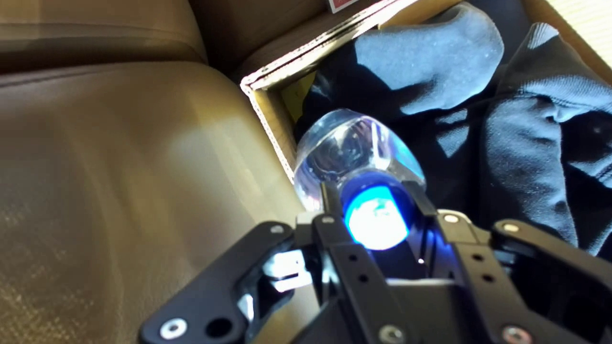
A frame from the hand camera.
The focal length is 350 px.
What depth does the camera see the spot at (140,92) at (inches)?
8.5
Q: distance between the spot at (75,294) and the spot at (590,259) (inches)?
6.8
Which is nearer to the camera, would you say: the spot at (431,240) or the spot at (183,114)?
spot at (431,240)
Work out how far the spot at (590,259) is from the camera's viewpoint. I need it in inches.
4.1
